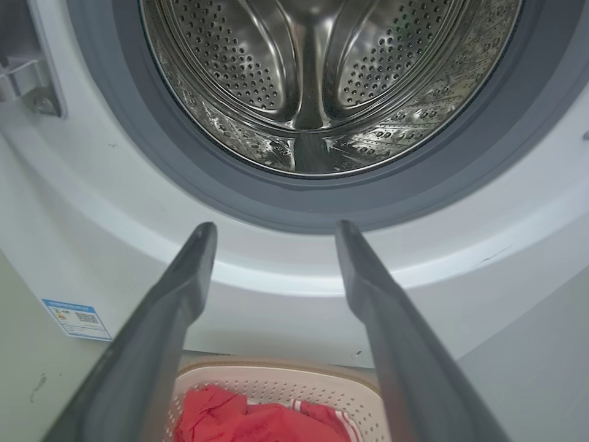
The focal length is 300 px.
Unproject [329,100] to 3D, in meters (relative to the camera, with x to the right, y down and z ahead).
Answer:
(0.068, -0.240, 0.599)

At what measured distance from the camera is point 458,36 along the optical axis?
504 mm

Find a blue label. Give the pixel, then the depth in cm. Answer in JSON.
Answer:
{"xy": [75, 318], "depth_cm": 41.1}

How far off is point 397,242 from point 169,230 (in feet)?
0.77

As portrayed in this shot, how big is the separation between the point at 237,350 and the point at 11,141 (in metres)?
0.37

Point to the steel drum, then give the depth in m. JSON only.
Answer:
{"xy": [314, 79], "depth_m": 0.571}

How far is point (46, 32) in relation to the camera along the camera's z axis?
7.13 inches

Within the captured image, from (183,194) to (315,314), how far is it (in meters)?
0.21

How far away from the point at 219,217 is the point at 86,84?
0.15m

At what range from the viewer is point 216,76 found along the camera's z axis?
22.78 inches

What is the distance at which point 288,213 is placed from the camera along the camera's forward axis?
293 mm

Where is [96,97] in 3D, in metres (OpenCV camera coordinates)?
(-0.147, -0.091, 0.214)

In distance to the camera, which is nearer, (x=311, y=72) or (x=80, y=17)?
(x=80, y=17)

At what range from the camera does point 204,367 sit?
1.173 ft

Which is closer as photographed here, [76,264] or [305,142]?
[76,264]

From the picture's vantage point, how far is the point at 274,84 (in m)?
0.58

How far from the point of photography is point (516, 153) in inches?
9.39

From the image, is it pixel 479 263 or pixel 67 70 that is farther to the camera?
pixel 479 263

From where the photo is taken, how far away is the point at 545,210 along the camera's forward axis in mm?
275
